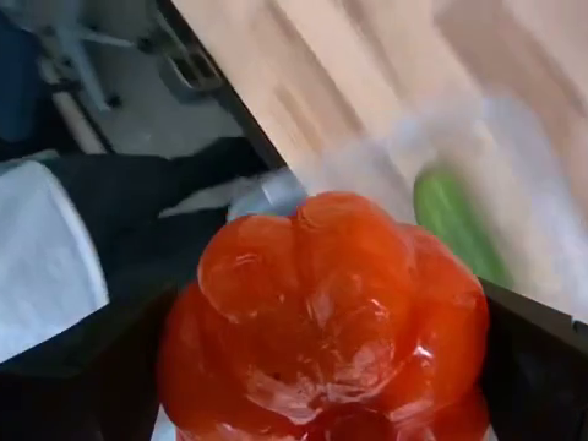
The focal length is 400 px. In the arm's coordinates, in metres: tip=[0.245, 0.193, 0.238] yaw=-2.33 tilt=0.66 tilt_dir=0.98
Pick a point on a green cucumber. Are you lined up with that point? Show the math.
Green cucumber: at (446, 216)
Spot straight below the gripper: (323, 288)
Error right in the picture ≈ -0.025 m (as if seen from straight overhead; perspective puts the point's pixel right of the landing spot)
Error up in the picture ≈ -0.072 m (as if seen from straight overhead; perspective puts the point's pixel above the landing spot)
Picture right, in the arm's axes = (cos(yaw), sin(yaw)) = (cos(-2.33), sin(-2.33)) = (-0.688, -0.725)
Picture up, in the arm's axes = (-sin(yaw), cos(yaw)) = (0.725, -0.688)
Move = error right × picture right + error up × picture up = -0.025 × (-0.688, -0.725) + (-0.072) × (0.725, -0.688) = (-0.035, 0.068) m
Goal = tip + move = (0.245, 0.193) + (-0.035, 0.068) = (0.210, 0.261) m
Length of the move = √((-0.035)² + 0.068²) = 0.076 m
Lined up (within 0.02 m)? 0.076 ≥ 0.02, so no
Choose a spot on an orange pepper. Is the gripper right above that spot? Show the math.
Orange pepper: at (324, 341)
Spot straight below the gripper: (323, 288)
Error right in the picture ≈ 0.018 m
Error up in the picture ≈ 0.013 m (as if seen from straight overhead; perspective puts the point's pixel below the landing spot)
Picture right, in the arm's axes = (cos(yaw), sin(yaw)) = (cos(-2.33), sin(-2.33)) = (-0.688, -0.725)
Picture up, in the arm's axes = (-sin(yaw), cos(yaw)) = (0.725, -0.688)
Move = error right × picture right + error up × picture up = 0.018 × (-0.688, -0.725) + 0.013 × (0.725, -0.688) = (-0.003, -0.022) m
Goal = tip + move = (0.245, 0.193) + (-0.003, -0.022) = (0.242, 0.171) m
Length of the move = √((-0.003)² + (-0.022)²) = 0.022 m
Lined up (within 0.02 m)? 0.022 ≥ 0.02, so no
